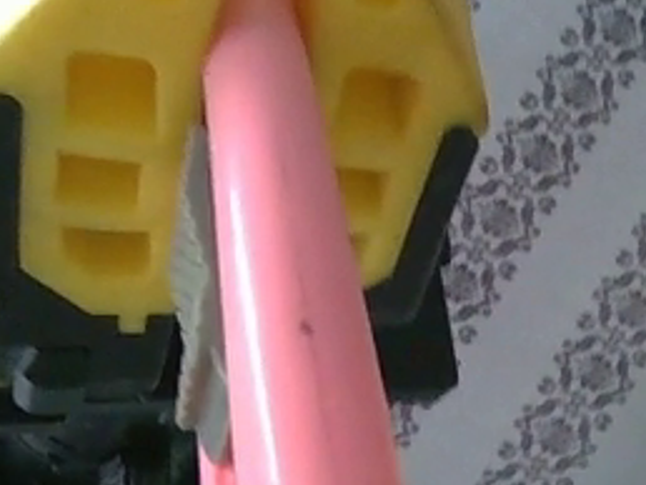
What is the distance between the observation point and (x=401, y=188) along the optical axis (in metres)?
0.129

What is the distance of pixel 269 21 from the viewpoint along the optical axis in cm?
10.5

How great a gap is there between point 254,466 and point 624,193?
29.23 inches

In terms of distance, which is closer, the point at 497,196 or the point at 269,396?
the point at 269,396

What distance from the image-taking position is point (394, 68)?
0.383 feet

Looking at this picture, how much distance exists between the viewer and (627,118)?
0.776m

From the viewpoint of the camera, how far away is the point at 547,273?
765 mm

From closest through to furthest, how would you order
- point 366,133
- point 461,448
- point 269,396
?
point 269,396 < point 366,133 < point 461,448

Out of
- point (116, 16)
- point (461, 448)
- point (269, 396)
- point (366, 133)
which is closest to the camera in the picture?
point (269, 396)

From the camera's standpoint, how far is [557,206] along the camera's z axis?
0.768 meters

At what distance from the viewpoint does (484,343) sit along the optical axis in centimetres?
75.9

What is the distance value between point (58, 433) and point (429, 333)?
3.09 inches

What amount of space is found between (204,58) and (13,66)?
0.062 ft

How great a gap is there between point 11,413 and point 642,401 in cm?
68.6

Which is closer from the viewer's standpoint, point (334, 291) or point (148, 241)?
point (334, 291)

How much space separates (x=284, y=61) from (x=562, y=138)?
0.698 meters

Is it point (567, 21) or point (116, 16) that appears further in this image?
point (567, 21)

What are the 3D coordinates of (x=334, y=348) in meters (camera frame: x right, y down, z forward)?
(0.001, 0.009, 0.080)

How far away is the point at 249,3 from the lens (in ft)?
0.350

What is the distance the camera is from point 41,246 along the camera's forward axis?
12.2 centimetres

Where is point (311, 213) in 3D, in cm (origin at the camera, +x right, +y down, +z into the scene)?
(-0.1, -0.2, 8.9)

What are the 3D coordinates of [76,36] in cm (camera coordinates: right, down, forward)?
(-2.4, -2.0, 10.4)
